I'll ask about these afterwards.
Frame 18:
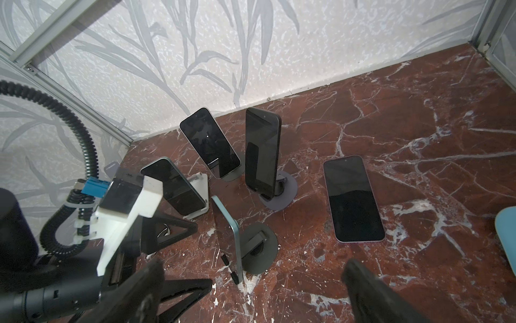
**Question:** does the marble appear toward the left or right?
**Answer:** right

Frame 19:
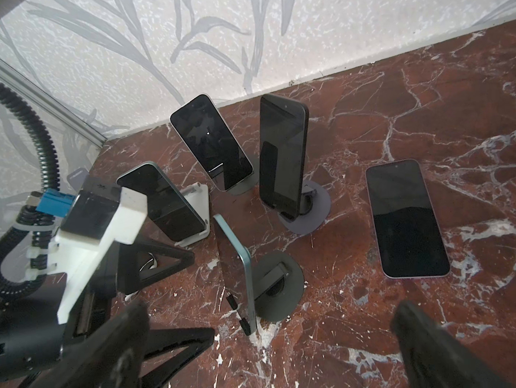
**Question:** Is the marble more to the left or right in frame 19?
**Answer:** right

